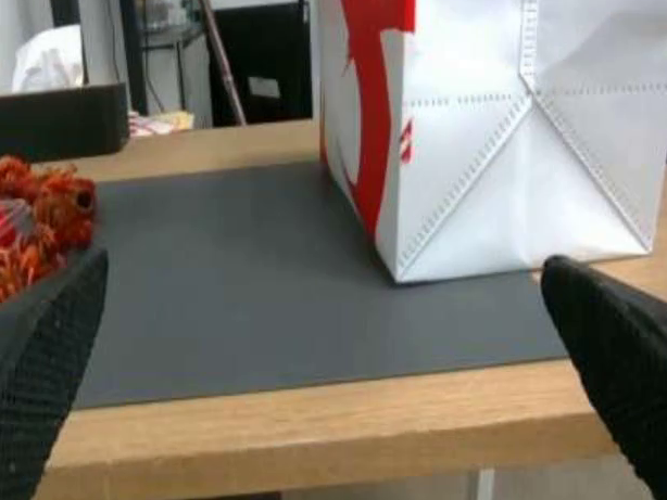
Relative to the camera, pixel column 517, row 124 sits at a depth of 37.8 centimeters.
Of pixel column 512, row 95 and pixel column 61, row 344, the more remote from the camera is pixel column 512, row 95.
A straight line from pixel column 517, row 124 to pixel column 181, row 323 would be 25.5 centimeters long.
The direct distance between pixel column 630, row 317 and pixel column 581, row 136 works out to 32.2 centimeters.
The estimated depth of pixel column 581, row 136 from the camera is 38.9 centimeters.
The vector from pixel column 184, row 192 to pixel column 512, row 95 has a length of 37.1 centimeters.
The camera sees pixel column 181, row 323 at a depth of 36.0 centimeters.
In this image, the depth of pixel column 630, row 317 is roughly 9.9 centimeters.
